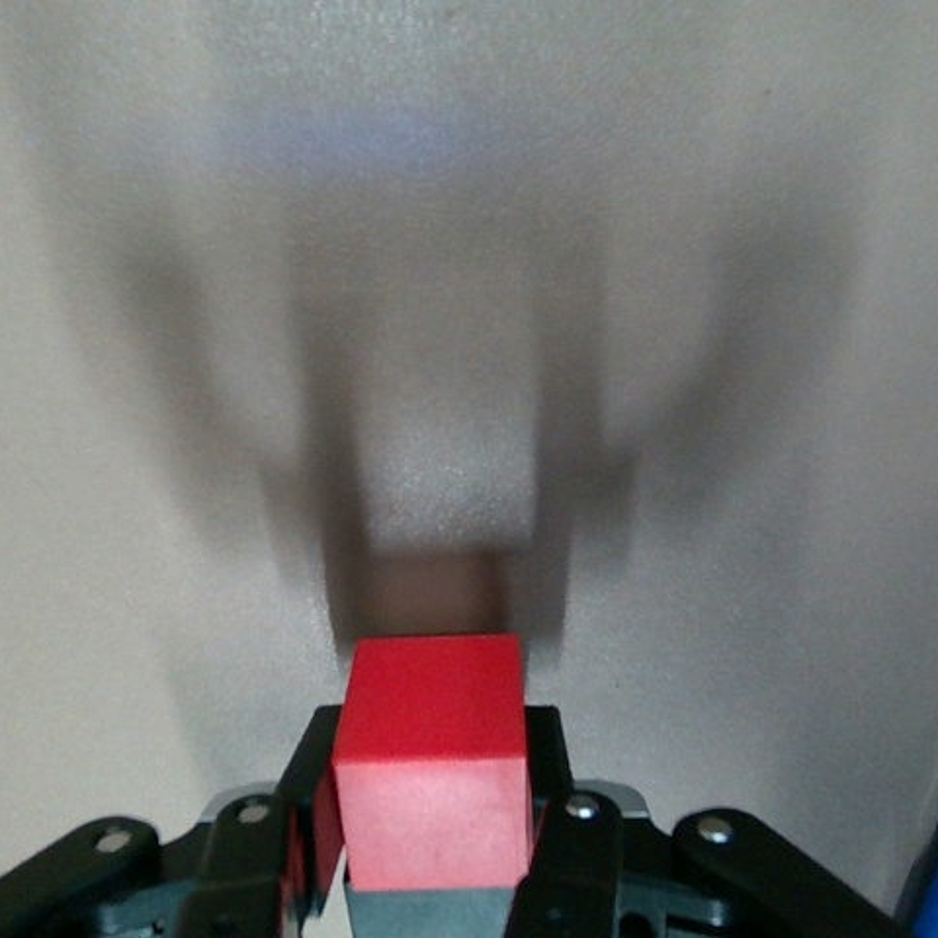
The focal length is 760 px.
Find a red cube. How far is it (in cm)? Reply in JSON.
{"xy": [432, 780], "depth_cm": 13.2}
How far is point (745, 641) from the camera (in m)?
0.170
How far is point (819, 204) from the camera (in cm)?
13.0
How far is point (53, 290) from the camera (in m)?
0.132
